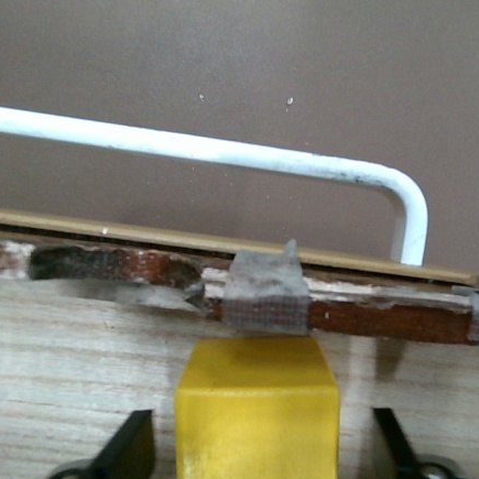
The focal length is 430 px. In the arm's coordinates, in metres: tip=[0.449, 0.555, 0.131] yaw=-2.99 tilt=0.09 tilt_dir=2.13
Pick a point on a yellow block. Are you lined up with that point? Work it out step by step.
Yellow block: at (254, 425)
Where the gripper would land: (263, 421)
Gap right in the picture: about -0.001 m
Gap up in the picture: about 0.022 m
Picture right, in the arm's axes = (cos(yaw), sin(yaw)) = (cos(-2.99), sin(-2.99)) = (-0.989, -0.151)
Picture up, in the arm's axes = (-sin(yaw), cos(yaw)) = (0.151, -0.989)
Move = gap right * picture right + gap up * picture up = -0.001 * (-0.989, -0.151) + 0.022 * (0.151, -0.989) = (0.004, -0.022) m
Goal = tip + move = (0.449, 0.555) + (0.004, -0.022) = (0.453, 0.533) m
Length of the move = sqrt(0.004^2 + (-0.022)^2) = 0.022 m
Lined up (within 0.02 m)? 0.022 >= 0.02, so no
